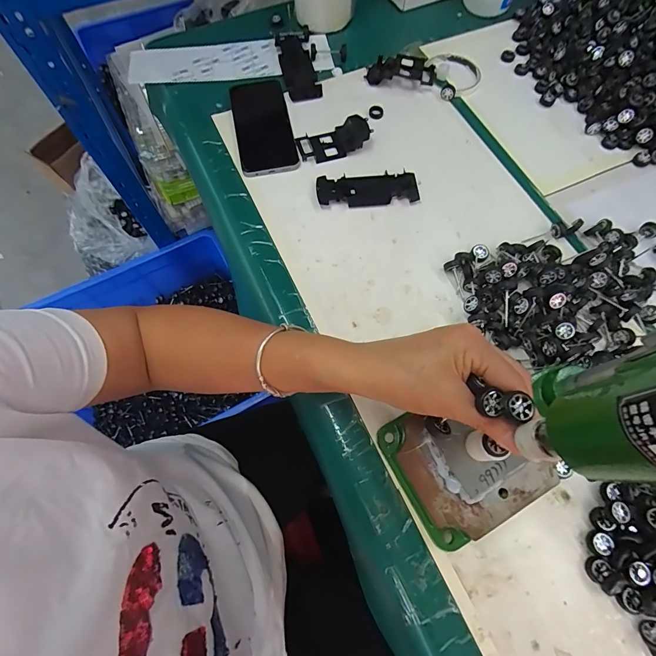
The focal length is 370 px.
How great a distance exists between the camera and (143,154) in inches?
29.14

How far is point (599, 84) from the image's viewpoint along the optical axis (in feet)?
1.67

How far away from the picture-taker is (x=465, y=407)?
9.56 inches

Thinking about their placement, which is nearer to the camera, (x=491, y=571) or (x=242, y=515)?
(x=491, y=571)

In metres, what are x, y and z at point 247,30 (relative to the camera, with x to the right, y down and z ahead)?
(-0.123, -0.456, 0.561)

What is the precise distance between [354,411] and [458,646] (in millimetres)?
203

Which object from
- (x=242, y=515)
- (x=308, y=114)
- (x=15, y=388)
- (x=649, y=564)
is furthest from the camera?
(x=308, y=114)

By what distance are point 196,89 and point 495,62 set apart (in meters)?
0.45

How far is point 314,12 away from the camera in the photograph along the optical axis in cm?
54.4

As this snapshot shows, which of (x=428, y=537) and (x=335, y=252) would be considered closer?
(x=428, y=537)

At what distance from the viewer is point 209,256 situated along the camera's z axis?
101.3cm

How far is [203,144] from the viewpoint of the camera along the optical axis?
0.50 metres

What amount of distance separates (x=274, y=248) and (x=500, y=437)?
1.007 ft

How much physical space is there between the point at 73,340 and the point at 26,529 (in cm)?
12.3

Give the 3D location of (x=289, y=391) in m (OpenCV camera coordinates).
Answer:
(-0.033, 0.054, 0.314)

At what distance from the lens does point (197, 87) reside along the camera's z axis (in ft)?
1.75

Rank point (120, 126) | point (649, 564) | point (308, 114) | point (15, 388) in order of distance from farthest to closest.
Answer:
point (120, 126)
point (308, 114)
point (649, 564)
point (15, 388)

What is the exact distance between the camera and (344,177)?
18.21 inches

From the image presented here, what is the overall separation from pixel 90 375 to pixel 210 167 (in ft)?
1.07

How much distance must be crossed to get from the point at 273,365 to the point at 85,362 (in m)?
0.13

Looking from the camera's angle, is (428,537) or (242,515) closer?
(428,537)

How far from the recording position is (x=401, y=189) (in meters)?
0.46

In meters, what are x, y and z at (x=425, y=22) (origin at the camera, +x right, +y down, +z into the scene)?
(0.161, -0.502, 0.601)
